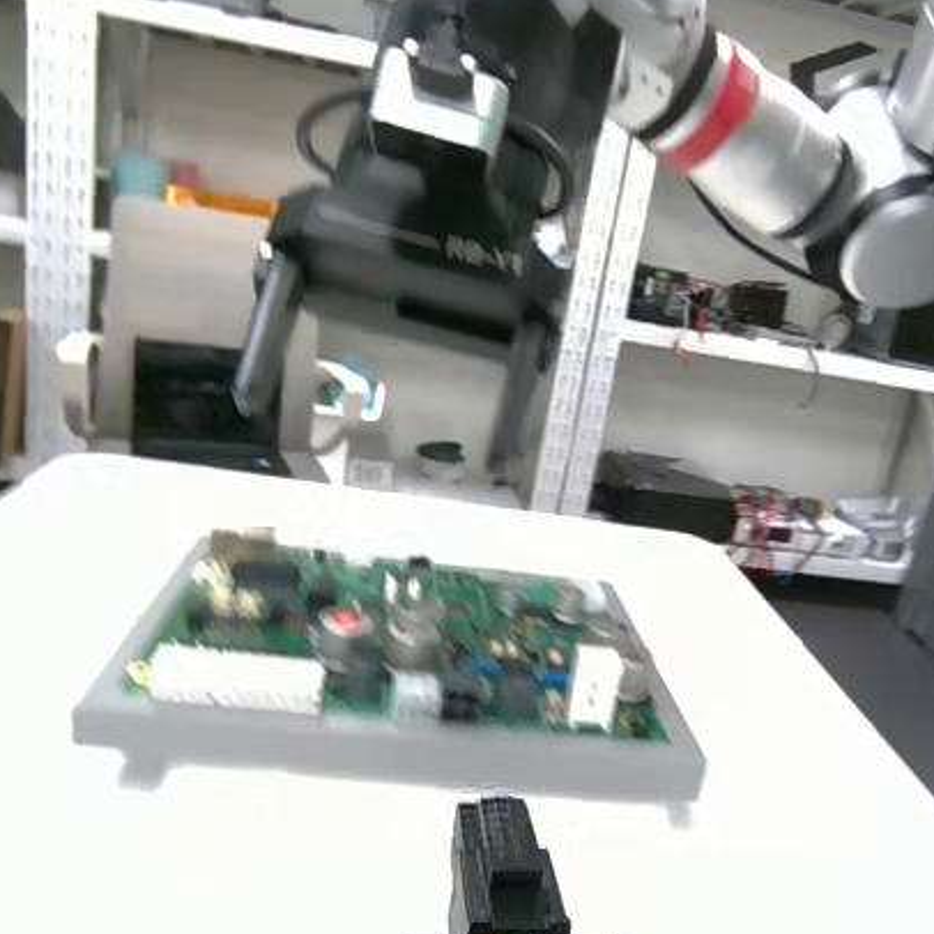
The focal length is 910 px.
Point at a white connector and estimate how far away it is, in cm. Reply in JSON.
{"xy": [171, 672], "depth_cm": 28.8}
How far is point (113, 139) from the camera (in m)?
2.35
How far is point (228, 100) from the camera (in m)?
2.47
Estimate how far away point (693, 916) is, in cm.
44.2
